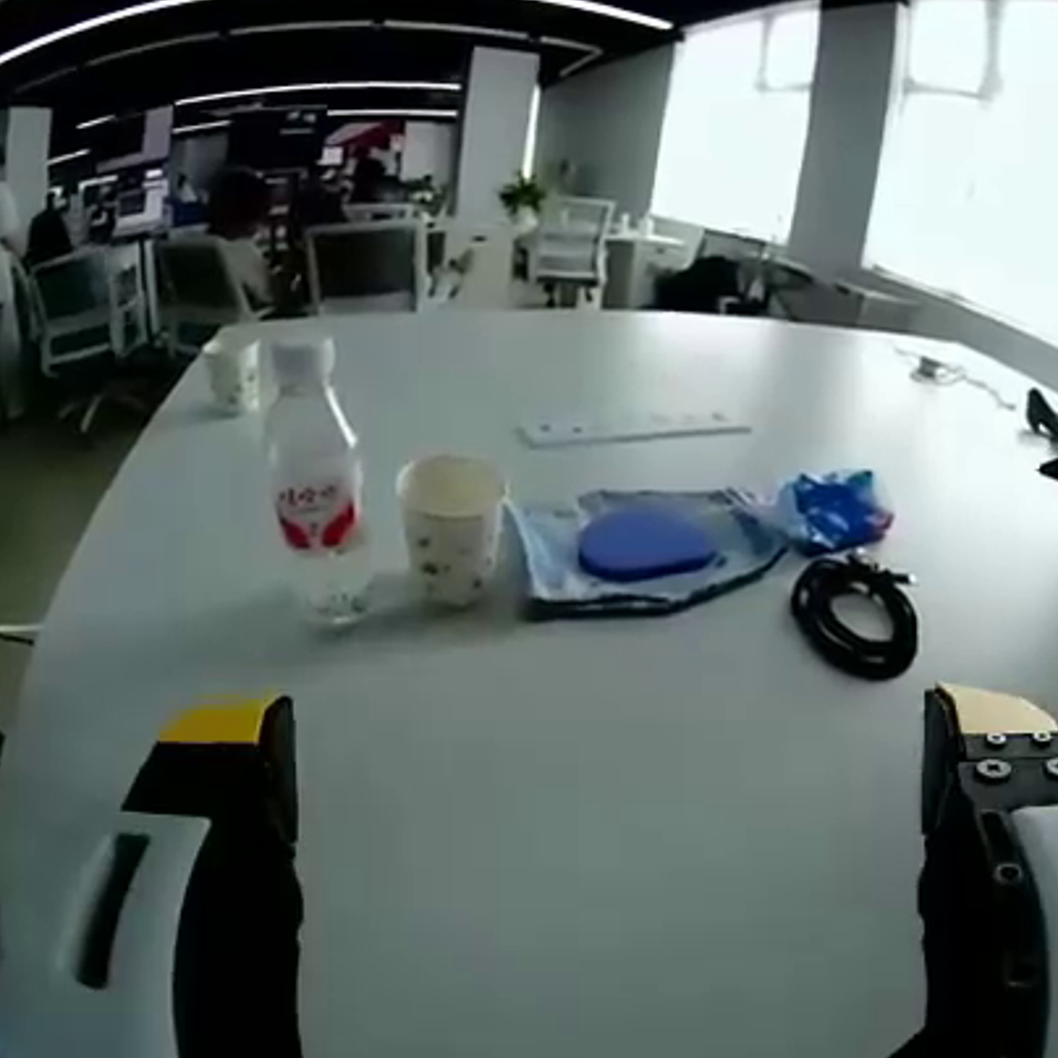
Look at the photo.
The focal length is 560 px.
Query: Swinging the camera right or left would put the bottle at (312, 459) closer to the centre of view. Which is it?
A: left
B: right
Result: A
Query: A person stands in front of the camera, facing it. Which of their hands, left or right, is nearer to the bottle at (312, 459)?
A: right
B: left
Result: A
